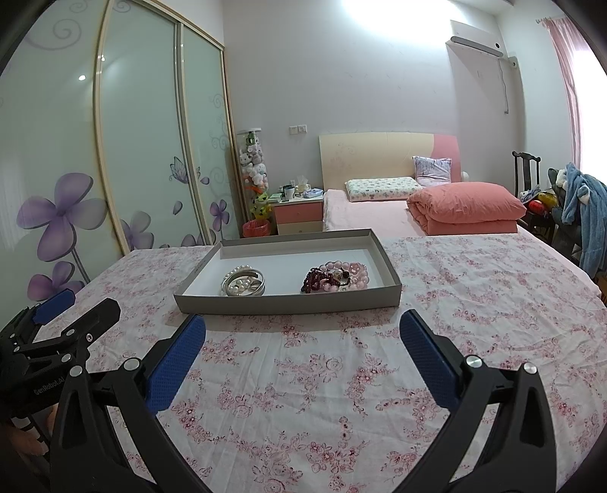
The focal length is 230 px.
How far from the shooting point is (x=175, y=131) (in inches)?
51.68

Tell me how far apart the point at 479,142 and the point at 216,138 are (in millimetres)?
2772

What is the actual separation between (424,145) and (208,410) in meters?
2.497

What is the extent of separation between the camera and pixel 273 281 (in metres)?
0.385

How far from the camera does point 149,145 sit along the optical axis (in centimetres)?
107.9

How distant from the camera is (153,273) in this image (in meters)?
0.455

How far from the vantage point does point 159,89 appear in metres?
1.052

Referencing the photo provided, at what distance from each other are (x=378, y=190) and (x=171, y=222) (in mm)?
1565

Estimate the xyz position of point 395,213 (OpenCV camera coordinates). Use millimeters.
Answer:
(636, -225, 1519)

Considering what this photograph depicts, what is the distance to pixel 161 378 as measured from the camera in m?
0.062

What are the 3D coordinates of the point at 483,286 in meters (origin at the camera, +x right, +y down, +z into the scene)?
(0.285, 0.063, 0.286)

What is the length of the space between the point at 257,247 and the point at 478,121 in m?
2.805

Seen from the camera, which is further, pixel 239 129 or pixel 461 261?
pixel 239 129

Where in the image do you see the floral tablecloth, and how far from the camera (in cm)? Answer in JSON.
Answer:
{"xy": [342, 379], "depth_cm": 20.2}

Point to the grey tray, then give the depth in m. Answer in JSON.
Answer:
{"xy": [288, 303], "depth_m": 0.293}

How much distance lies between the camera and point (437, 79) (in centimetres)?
168.1

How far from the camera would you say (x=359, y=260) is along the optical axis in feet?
1.363

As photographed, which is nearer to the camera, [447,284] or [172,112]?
[447,284]

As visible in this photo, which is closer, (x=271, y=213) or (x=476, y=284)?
(x=476, y=284)
